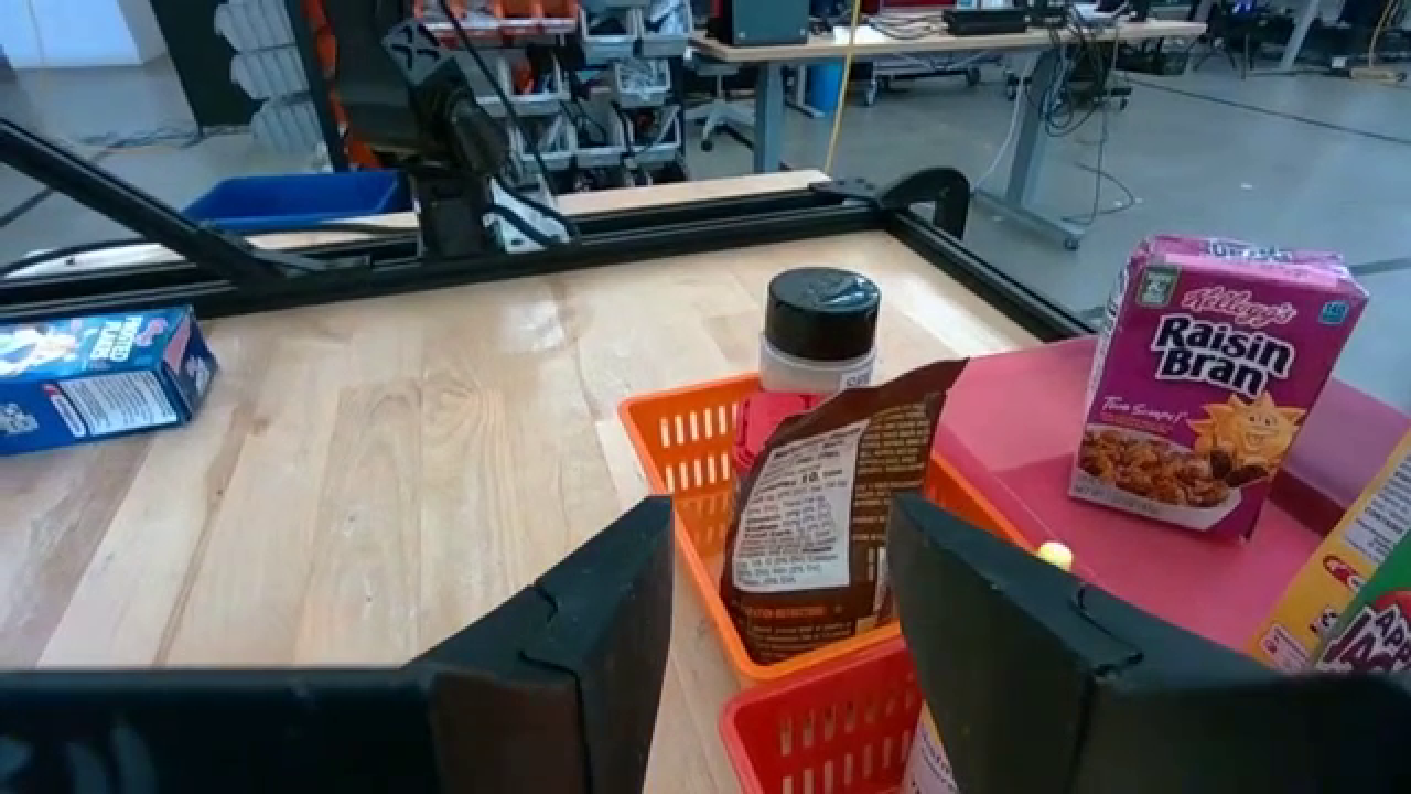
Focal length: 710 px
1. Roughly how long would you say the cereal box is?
124 millimetres
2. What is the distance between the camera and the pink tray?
365 millimetres
